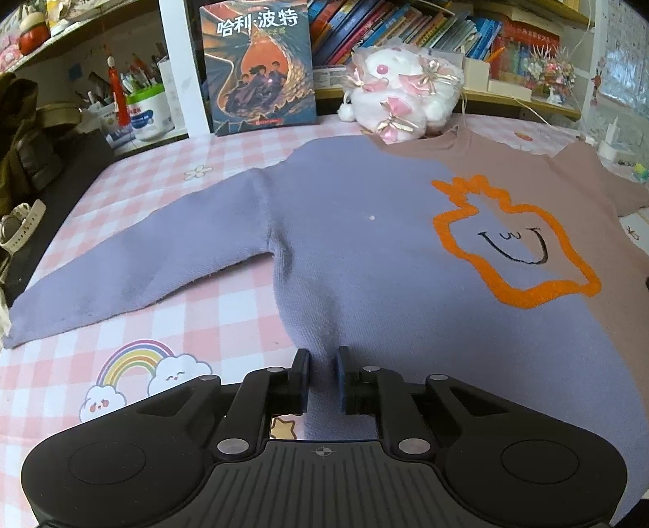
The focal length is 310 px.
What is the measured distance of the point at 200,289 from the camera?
0.215m

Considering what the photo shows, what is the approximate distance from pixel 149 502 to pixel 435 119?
0.442 meters

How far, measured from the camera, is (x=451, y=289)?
19.1 centimetres

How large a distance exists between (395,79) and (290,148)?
7.13 inches

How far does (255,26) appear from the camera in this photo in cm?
35.7

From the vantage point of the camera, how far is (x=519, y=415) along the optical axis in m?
0.061

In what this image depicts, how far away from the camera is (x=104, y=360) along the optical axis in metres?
0.172

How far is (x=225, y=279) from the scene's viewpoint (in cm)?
22.1

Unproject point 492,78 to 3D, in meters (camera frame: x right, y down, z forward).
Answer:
(0.380, -0.429, 0.536)

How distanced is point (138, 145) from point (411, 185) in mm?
531

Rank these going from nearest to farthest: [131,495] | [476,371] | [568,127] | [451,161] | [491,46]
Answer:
[131,495], [476,371], [451,161], [491,46], [568,127]

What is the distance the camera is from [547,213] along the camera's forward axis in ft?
0.843

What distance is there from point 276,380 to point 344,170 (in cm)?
24.9

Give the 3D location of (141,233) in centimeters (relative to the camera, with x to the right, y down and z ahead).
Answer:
(-17.7, -3.1, 26.2)

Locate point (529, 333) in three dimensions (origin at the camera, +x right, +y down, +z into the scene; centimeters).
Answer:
(12.7, 4.1, 15.8)

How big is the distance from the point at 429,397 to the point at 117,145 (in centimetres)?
68.9

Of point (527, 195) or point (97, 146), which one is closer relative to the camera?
point (527, 195)

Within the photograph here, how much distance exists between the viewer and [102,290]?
0.214m

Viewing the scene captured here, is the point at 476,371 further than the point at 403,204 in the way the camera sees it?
No

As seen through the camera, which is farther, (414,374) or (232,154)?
(232,154)

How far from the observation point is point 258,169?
0.312 meters

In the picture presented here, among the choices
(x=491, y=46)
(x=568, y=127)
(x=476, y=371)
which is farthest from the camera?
(x=568, y=127)

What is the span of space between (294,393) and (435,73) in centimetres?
47.0
